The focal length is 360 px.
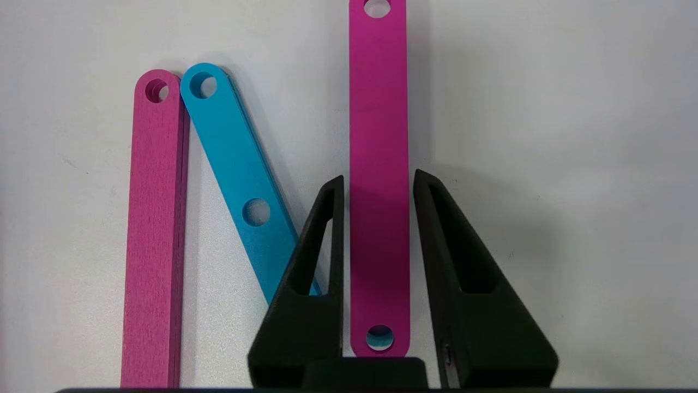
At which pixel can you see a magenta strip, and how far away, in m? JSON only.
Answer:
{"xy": [378, 164], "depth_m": 0.117}

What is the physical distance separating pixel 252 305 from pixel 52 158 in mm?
99

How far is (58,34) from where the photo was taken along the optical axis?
0.466 ft

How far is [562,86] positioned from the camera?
0.420 ft

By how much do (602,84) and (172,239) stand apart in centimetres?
16.5

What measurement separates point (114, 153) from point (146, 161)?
19 mm

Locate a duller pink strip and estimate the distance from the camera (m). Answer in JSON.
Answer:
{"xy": [154, 234], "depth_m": 0.129}

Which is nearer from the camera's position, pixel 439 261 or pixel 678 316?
pixel 439 261

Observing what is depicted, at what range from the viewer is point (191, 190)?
0.135 metres

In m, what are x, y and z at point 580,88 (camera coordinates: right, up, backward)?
(0.083, 0.041, -0.128)

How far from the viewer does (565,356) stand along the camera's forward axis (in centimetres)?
12.2

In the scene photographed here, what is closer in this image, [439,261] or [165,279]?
[439,261]

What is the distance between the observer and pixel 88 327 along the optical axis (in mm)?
134

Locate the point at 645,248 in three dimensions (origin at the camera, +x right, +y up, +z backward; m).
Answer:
(0.102, -0.017, -0.123)

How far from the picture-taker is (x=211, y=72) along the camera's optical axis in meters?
0.130

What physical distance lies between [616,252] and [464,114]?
0.072 m

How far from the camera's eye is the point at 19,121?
141mm

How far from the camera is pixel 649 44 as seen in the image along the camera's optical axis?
12.7 centimetres
